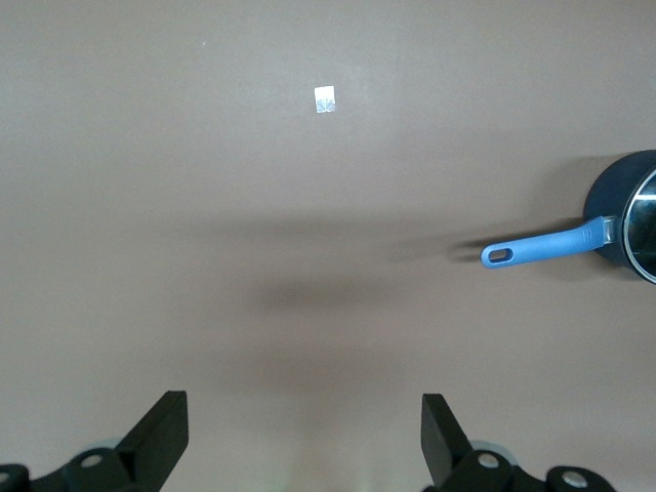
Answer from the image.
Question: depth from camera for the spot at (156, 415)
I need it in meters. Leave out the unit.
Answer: 0.129

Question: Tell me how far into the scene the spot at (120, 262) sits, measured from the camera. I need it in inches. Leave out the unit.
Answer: 21.8

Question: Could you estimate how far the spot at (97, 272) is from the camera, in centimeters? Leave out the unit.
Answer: 55.7

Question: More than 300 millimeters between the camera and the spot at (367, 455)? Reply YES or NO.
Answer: YES.

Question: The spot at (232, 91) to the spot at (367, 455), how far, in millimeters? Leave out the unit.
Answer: 579

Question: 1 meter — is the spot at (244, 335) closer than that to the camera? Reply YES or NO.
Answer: YES.

